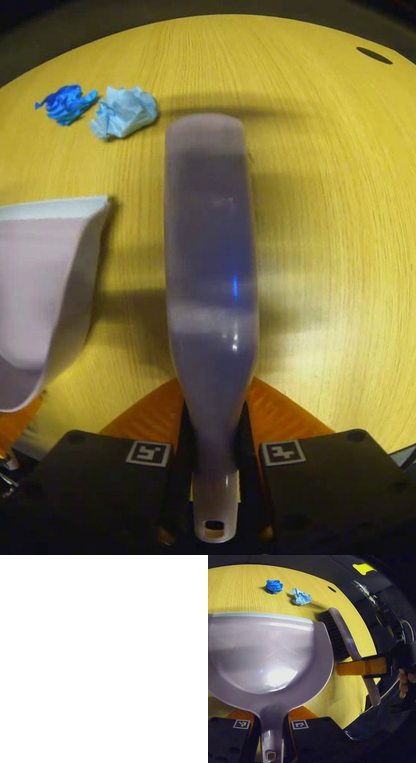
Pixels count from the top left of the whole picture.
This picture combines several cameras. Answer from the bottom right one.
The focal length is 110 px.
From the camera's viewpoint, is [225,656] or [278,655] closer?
[225,656]

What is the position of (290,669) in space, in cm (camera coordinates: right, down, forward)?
(-3.0, 1.6, 14.5)

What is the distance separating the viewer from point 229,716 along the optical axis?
0.201ft

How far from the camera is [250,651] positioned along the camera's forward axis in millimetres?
120

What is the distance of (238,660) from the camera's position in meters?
0.11

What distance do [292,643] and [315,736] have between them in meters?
0.14

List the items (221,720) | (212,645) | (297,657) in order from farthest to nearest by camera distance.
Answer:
1. (297,657)
2. (212,645)
3. (221,720)

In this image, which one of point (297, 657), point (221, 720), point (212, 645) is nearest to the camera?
point (221, 720)

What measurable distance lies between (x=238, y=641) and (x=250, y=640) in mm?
18

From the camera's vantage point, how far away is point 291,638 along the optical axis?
153mm

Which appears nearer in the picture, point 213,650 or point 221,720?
point 221,720

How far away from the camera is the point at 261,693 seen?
11.4cm

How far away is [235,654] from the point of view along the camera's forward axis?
10.8cm

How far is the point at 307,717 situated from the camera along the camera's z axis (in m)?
0.09

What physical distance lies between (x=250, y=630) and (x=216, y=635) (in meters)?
0.05

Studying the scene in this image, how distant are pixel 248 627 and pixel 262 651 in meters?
0.04

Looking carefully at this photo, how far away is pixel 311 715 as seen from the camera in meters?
0.09

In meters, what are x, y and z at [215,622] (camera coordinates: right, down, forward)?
(-0.126, -0.063, 0.090)

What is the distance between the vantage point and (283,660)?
0.14 metres

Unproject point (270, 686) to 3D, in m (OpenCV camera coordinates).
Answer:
(-0.052, 0.041, 0.124)

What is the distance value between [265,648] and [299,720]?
0.11 metres

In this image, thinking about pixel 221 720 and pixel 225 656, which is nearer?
pixel 221 720

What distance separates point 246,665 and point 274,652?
0.04 meters
